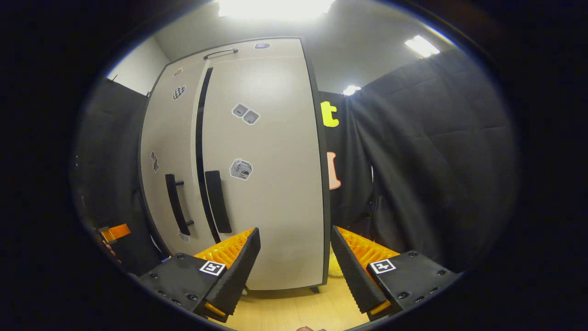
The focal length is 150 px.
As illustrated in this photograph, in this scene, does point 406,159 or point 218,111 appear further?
point 406,159

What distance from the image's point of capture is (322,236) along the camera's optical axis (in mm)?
309

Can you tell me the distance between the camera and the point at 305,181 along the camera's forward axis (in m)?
0.296

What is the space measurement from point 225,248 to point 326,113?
1255mm

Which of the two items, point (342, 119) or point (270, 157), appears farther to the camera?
point (342, 119)

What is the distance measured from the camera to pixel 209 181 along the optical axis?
0.804 ft

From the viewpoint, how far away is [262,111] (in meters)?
0.274

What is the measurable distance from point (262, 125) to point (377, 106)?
3.396 ft

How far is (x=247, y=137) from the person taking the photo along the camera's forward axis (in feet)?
0.883

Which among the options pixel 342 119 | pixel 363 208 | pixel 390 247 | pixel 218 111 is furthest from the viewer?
pixel 342 119

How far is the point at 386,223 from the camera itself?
0.844m

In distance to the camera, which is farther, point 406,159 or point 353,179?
point 353,179

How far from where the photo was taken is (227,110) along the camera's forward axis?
258mm

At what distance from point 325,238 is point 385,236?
2.745 feet

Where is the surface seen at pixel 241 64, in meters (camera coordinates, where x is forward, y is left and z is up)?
(0.259, 0.134, 0.301)

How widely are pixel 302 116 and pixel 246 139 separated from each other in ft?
0.418

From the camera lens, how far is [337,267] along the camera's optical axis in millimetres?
447

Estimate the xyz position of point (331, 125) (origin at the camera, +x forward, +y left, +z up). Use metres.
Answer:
(1.139, -0.306, 0.406)

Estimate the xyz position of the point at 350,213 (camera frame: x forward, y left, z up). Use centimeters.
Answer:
(106.6, -45.2, -40.6)

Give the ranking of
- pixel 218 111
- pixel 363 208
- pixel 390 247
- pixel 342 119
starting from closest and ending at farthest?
pixel 218 111 → pixel 390 247 → pixel 363 208 → pixel 342 119

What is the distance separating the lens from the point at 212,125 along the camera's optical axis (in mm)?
253

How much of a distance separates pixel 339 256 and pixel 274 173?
208mm

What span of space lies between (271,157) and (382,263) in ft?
0.848
